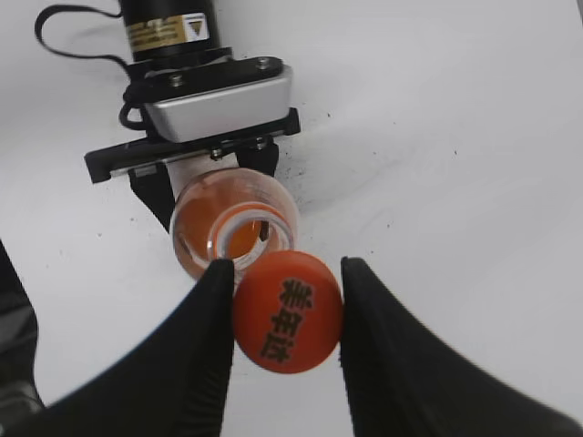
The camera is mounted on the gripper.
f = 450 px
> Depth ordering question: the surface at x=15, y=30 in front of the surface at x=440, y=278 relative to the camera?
yep
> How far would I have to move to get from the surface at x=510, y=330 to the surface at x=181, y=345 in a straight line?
43.9 centimeters
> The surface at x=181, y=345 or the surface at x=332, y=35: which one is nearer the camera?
the surface at x=181, y=345
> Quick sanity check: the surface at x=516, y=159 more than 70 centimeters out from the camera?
nope
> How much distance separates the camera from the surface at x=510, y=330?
43.9 centimeters
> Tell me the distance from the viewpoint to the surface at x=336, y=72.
39.2 centimeters
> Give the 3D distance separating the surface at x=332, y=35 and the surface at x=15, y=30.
24.9 centimeters
